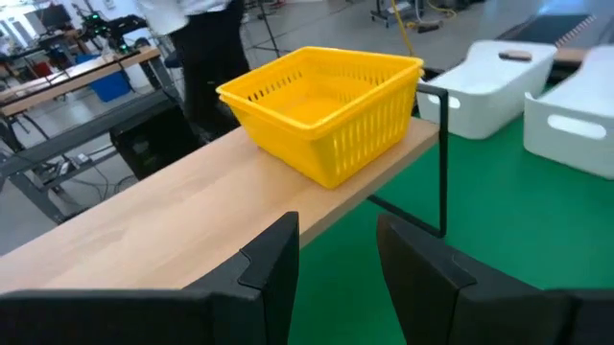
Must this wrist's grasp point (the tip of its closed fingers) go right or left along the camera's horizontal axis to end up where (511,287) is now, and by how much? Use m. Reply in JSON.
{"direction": "right", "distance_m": 0.027}

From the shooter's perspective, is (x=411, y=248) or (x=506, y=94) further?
(x=506, y=94)

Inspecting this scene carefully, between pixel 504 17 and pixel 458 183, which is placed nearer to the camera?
pixel 458 183

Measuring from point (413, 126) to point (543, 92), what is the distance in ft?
1.404

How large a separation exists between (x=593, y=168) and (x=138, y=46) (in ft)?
9.325

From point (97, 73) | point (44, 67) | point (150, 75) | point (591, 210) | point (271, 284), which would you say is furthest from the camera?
point (44, 67)

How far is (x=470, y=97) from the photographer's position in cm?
44.5

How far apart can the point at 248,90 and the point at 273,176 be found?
93mm

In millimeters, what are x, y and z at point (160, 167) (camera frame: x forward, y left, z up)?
(2361, 1135, 63)

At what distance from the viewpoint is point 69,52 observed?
3178 millimetres

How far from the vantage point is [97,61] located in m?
2.303

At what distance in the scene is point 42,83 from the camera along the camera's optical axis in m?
2.147

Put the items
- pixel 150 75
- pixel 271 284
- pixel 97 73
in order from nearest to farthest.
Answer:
pixel 271 284, pixel 97 73, pixel 150 75

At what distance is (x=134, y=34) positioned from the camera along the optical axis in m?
2.526

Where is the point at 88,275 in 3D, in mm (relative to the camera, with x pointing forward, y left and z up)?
(230, 165, -75)

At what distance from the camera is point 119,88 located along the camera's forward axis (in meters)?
4.396

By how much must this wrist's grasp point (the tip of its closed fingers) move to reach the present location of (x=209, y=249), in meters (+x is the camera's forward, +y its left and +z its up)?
(0.111, 0.081, -0.034)

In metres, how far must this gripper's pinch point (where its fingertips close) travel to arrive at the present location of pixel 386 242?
0.020

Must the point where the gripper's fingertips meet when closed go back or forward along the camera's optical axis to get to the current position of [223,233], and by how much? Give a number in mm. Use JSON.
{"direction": "forward", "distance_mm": 120}

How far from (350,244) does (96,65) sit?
8.353 feet

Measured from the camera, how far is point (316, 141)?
0.647ft

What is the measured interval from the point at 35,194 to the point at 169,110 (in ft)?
3.772

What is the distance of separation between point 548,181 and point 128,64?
2.574 meters

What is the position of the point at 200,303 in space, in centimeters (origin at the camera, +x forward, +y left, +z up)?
(3.5, 1.2, -1.5)

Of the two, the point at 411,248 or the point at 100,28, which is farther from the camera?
the point at 100,28

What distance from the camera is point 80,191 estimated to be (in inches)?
102.20

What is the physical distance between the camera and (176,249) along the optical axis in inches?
9.02
